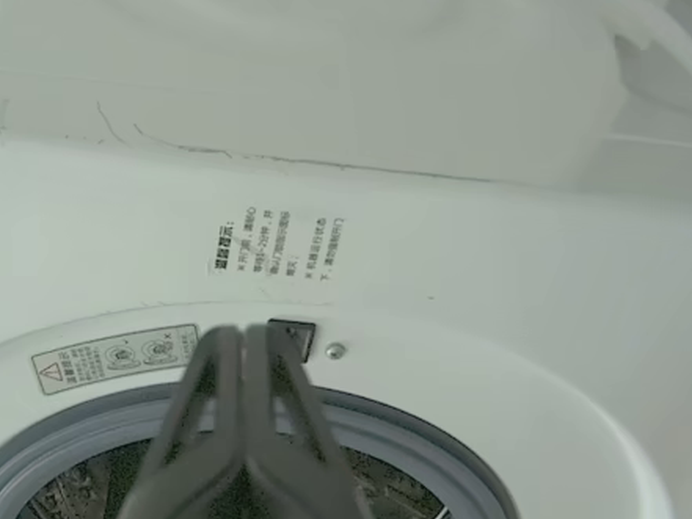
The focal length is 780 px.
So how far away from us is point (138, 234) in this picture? 28.8 cm.
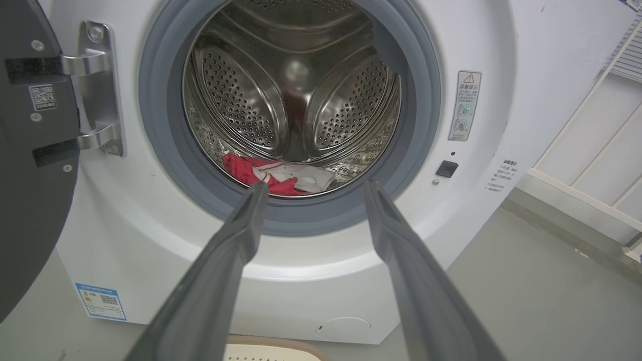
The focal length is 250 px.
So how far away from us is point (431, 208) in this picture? 35.8 cm.
